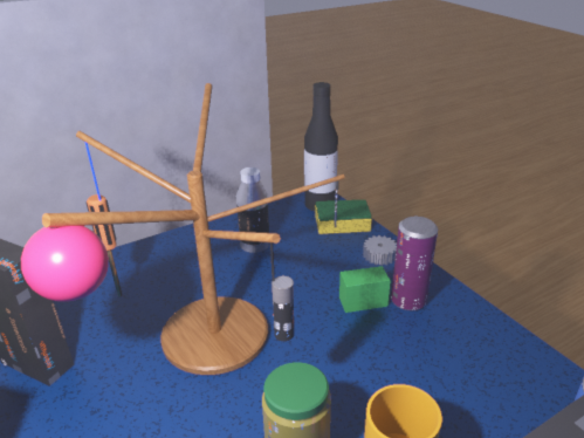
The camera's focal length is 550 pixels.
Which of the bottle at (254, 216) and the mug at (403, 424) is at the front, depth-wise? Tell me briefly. Looks like the mug.
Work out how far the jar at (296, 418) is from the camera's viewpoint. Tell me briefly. Roughly 52.6 cm.
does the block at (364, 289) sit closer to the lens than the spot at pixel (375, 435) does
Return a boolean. False
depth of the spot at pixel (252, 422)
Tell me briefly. Approximately 63.6 cm.
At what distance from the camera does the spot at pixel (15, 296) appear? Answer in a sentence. The depth is 61.7 cm.
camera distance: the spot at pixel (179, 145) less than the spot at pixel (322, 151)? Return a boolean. False
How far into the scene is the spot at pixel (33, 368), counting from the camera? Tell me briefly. About 68.6 cm.
